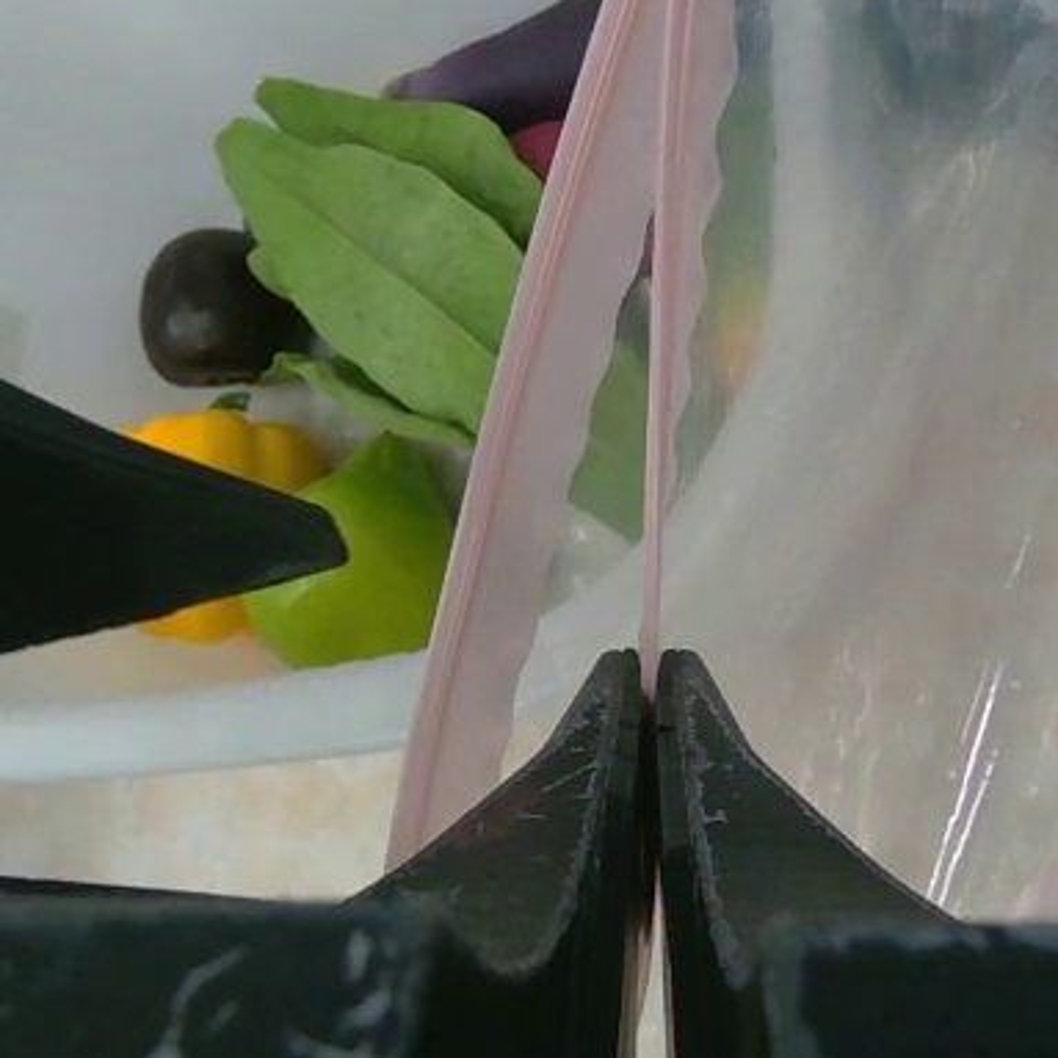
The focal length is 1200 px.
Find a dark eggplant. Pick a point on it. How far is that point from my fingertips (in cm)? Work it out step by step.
Where the fingertips would meet: at (654, 674), depth ≈ 14.9 cm
Dark eggplant: at (216, 321), depth ≈ 44.6 cm
Forward = object depth − fingertip depth = 44.6 − 14.9 = 29.7 cm
Right of the fingertips ≈ -17.2 cm
Down from the fingertips ≈ -9.0 cm
Total distance = √(forward² + right² + down²) = √(29.7² + (-17.2)² + (-9.0)²) = 35.5 cm
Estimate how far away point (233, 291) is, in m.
0.447
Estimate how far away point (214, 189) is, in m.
0.487
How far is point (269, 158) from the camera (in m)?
0.416
